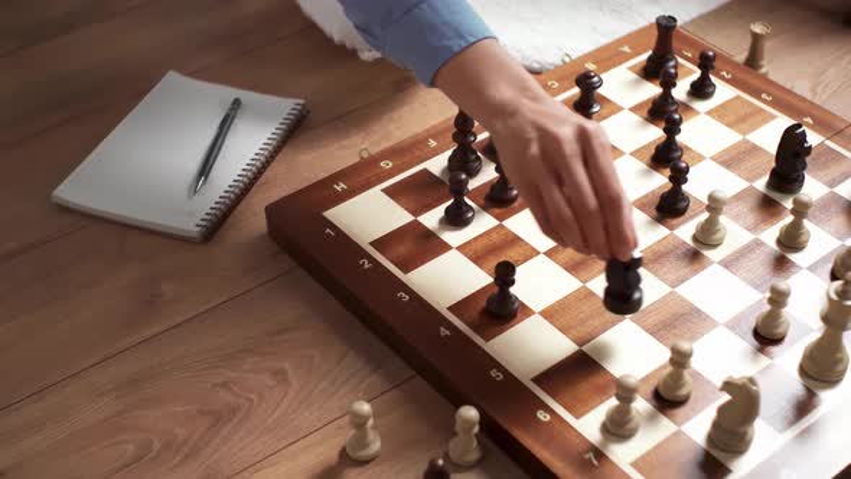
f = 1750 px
| the silver pen distance to camera | 1.45 metres |
| viewer distance to the spiral notebook | 1.45 metres |
| the spot at (x=625, y=82) camera depth | 1.50 metres |
